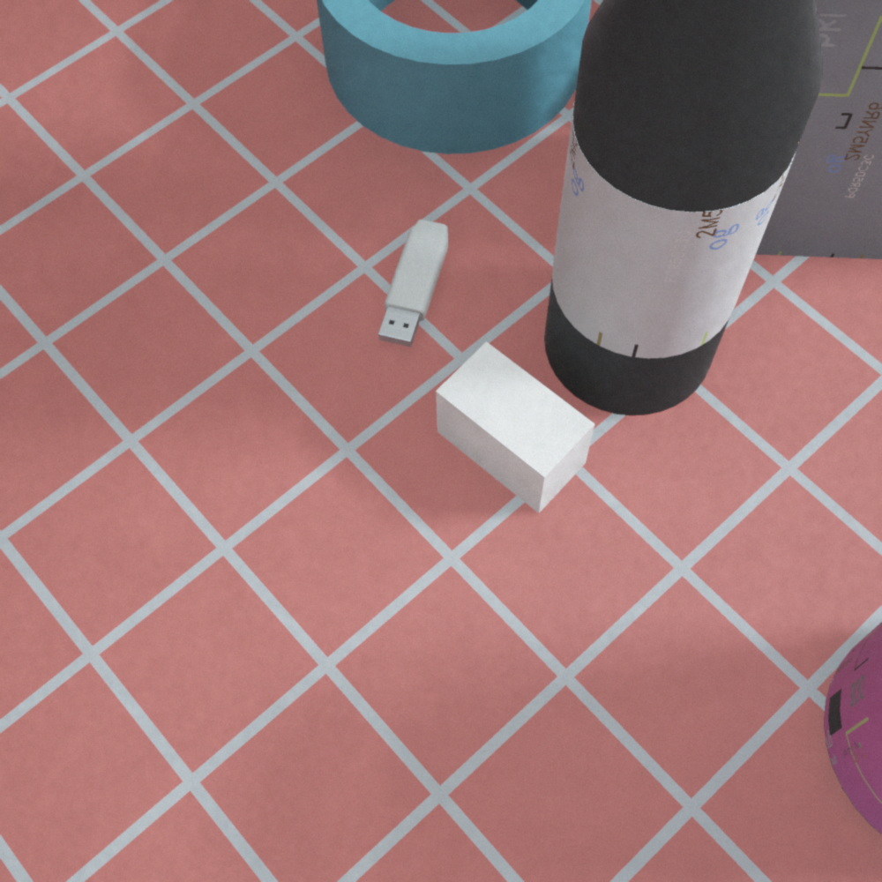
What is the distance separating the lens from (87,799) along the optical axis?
34.8 centimetres

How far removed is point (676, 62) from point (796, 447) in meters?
0.172

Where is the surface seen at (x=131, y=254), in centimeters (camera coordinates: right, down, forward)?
(-11.5, -7.0, 43.4)

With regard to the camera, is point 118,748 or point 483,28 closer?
point 118,748

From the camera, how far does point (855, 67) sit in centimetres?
34.2

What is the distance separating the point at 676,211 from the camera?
0.298 metres

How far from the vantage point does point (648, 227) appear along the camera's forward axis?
30.7 centimetres

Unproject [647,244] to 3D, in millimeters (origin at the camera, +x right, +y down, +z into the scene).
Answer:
(56, -53, 314)

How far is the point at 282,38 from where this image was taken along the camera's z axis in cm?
47.9

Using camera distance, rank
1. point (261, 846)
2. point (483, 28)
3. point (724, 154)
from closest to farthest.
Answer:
point (724, 154) → point (261, 846) → point (483, 28)

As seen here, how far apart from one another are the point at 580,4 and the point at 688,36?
175 mm

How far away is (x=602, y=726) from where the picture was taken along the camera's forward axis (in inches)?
14.00

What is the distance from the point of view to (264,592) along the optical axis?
1.232 ft

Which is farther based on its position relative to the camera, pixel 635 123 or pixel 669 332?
pixel 669 332

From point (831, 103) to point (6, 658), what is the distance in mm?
309

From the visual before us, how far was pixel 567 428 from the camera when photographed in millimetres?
367

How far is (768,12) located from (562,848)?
232mm
